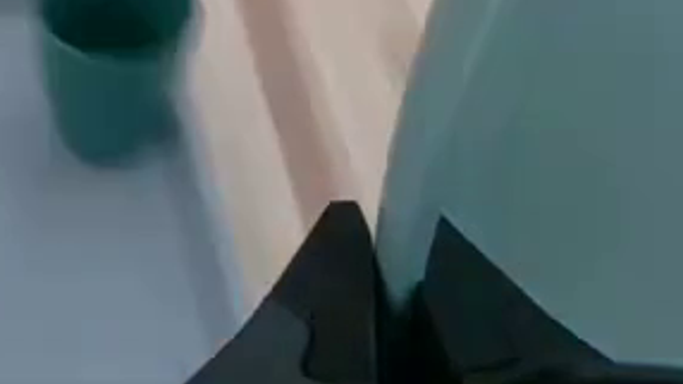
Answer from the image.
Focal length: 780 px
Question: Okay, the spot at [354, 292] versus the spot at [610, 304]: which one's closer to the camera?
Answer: The spot at [354, 292] is nearer the lens.

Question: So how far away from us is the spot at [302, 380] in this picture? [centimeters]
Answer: About 6.2 cm from the camera.

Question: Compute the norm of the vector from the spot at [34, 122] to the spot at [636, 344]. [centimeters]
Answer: roughly 37.0 cm

